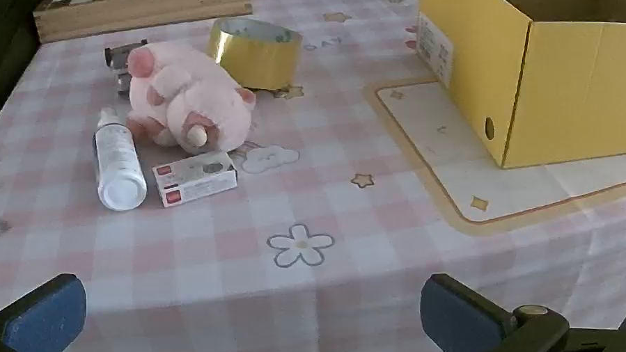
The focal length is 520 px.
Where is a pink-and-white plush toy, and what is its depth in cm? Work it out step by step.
Location: (186, 102)
Endpoints: (130, 97), (255, 98)
Size in the image = √((255 - 130)² + (98 - 97)²) = 125 px
Real size ≈ 9.6 cm
Distance = focal length · real size / size in the image = 520 · 9.6 / 125 = 39.9 cm
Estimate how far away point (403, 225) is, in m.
0.324
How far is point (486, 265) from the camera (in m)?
0.301
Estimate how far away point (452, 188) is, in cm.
34.9
